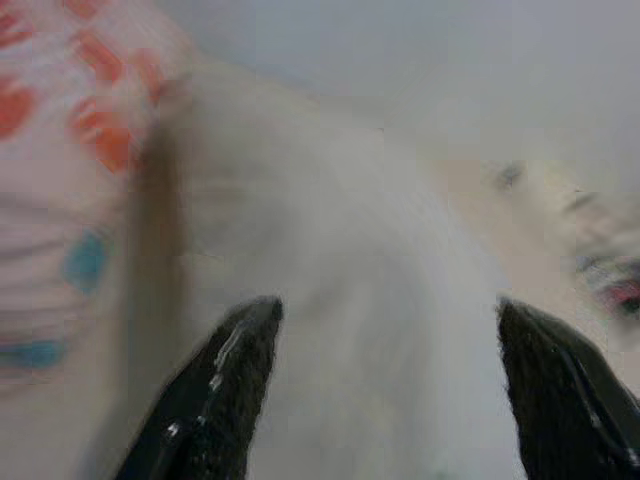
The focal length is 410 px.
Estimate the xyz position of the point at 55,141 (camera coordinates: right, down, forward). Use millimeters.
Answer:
(-206, -79, 311)

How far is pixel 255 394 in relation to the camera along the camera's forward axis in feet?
0.31

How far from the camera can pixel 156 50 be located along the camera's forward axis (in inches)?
20.74

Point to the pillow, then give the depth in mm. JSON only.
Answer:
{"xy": [340, 280], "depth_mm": 254}

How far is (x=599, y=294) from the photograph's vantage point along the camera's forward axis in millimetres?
894

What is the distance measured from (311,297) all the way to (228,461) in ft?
0.54

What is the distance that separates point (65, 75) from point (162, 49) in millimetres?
242

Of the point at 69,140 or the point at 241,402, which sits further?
the point at 69,140

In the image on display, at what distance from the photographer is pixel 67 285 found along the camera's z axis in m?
0.30

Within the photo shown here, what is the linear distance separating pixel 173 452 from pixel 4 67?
13.83 inches

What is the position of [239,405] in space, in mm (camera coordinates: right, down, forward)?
(-17, 33, 82)

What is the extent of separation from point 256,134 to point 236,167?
0.06 meters

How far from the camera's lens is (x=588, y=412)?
7.0 cm

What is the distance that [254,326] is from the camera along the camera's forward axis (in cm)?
8.8

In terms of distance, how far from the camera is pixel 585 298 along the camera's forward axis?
0.88 meters

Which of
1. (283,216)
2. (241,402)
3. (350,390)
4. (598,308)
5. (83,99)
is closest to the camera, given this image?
(241,402)

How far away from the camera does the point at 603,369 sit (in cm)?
7.8

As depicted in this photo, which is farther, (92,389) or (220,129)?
(220,129)
